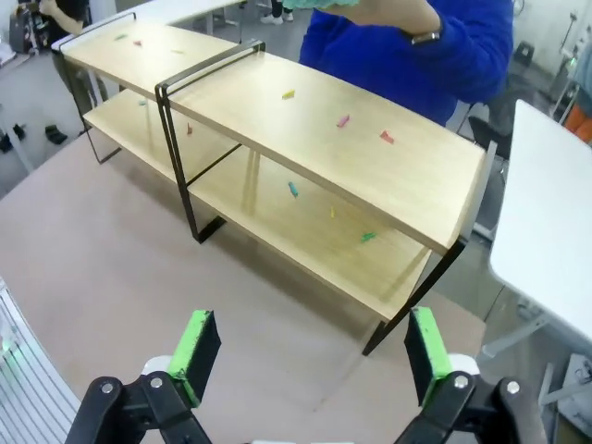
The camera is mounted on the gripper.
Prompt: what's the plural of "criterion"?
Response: Criteria

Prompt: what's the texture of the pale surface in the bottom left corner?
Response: It has parallel ridges or grooves running along it.

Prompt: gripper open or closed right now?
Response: Open, jaws apart

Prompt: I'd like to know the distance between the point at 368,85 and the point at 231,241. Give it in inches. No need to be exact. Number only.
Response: 18

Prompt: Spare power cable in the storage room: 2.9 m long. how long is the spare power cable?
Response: 2.9 m

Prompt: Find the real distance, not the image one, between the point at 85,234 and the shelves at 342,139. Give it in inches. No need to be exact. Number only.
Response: 24

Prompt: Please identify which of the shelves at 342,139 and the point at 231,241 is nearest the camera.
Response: shelves at 342,139

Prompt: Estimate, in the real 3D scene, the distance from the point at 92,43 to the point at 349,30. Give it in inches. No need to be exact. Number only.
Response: 22

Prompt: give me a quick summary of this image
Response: A two-jaw gripper faces light wooden shelves with dark metal frames and small colorful bits scattered on them, while someone in blue stands behind.

